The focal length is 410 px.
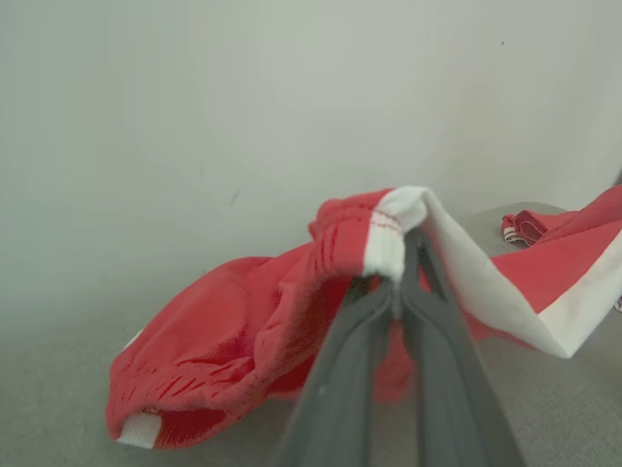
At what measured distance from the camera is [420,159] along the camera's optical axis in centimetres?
58.8

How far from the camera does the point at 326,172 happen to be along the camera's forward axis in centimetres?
52.3

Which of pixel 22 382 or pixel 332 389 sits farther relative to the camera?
pixel 22 382

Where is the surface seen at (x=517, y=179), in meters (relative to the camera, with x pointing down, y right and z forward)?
(-0.107, 0.403, 0.735)

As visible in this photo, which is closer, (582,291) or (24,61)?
(582,291)

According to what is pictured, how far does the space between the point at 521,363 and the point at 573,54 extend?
590 mm

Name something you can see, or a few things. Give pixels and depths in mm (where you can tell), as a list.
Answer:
- garment [233,338]
- pale wall [190,63]: 381 mm

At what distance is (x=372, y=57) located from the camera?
0.470 m

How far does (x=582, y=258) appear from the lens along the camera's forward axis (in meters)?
0.195

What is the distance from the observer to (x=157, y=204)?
0.433 m

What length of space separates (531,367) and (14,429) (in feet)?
1.178

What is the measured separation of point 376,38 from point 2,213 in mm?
395

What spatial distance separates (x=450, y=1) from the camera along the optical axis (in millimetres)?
473

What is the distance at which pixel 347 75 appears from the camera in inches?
18.36

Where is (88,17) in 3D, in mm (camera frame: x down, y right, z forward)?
(-162, -165, 328)

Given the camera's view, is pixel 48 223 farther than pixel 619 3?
No

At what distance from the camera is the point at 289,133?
0.468 meters

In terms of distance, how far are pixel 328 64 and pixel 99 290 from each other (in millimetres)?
334
